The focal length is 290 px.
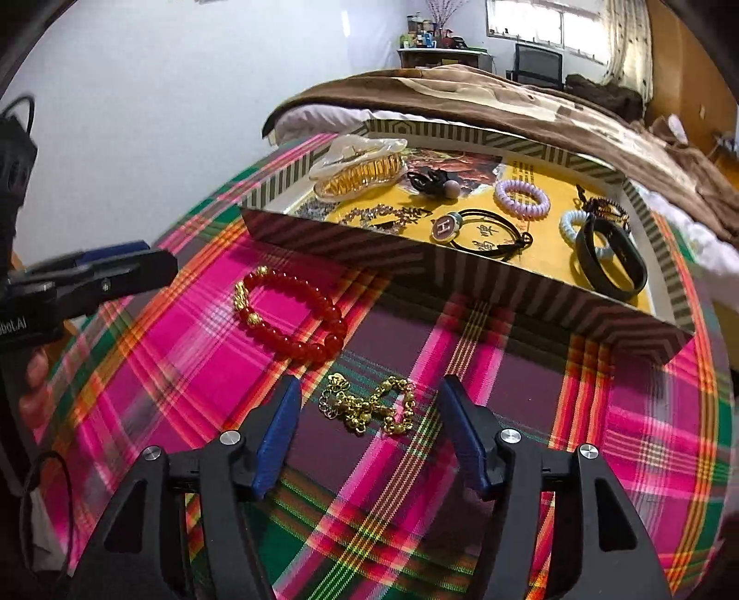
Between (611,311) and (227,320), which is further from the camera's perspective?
(227,320)

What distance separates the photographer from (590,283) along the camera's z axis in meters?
0.145

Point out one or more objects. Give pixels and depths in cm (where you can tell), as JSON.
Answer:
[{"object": "tray", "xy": [416, 262], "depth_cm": 15.0}, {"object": "red bracelet", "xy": [314, 350]}, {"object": "gold chain bracelet", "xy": [370, 406]}]

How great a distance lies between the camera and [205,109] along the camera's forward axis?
2.964ft

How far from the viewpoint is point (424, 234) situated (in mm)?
187

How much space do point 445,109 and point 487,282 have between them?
67.0 cm

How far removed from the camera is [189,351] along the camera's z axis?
153mm

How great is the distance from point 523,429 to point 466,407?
0.141ft

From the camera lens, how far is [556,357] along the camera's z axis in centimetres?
12.3

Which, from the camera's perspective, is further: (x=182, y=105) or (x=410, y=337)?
(x=182, y=105)

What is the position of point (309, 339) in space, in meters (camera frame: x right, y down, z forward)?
(-0.031, 0.016, 0.150)

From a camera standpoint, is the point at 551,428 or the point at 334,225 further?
the point at 334,225

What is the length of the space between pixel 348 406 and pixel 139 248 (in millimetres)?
181

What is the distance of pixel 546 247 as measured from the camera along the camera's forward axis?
169 millimetres

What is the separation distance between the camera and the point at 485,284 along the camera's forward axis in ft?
0.451

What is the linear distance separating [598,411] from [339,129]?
0.742 m

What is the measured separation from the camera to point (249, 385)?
0.136m

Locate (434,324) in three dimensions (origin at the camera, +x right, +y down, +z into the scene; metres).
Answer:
(0.036, 0.007, 0.147)
